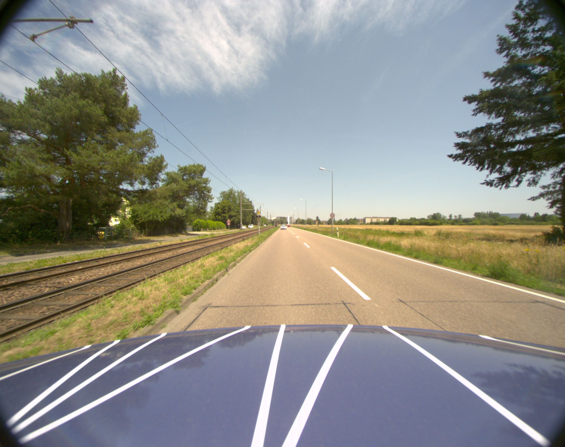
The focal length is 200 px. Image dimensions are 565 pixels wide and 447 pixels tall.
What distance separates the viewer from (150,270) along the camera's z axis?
28.7ft

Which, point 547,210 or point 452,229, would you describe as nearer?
point 547,210

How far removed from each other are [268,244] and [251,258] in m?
6.18

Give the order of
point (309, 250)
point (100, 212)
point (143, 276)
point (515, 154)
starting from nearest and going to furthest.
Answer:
point (143, 276)
point (309, 250)
point (515, 154)
point (100, 212)

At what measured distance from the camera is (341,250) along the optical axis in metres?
11.9

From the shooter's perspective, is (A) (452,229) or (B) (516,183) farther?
(A) (452,229)

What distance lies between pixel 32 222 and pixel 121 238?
476 inches

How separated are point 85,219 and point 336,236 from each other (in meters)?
25.1

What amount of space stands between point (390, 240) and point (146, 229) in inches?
1191

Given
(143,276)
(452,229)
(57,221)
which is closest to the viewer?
(143,276)

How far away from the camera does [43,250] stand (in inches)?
580

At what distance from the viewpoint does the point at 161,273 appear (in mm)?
8321

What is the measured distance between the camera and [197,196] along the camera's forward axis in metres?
33.7

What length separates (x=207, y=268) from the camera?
24.3ft

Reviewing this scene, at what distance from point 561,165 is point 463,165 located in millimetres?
5512

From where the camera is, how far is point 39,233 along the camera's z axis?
16.3m

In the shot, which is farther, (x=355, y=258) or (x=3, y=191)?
(x=3, y=191)

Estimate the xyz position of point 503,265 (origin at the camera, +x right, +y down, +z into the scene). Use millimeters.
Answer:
(7119, 1288, 6418)

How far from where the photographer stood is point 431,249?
9.79 meters

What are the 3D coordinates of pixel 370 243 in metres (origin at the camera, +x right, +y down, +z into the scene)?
(5.81, 1.20, 13.26)

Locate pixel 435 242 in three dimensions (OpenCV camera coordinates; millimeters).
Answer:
(8340, 937, 10900)

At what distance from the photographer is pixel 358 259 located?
8847mm

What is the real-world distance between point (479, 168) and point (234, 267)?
22.6 m
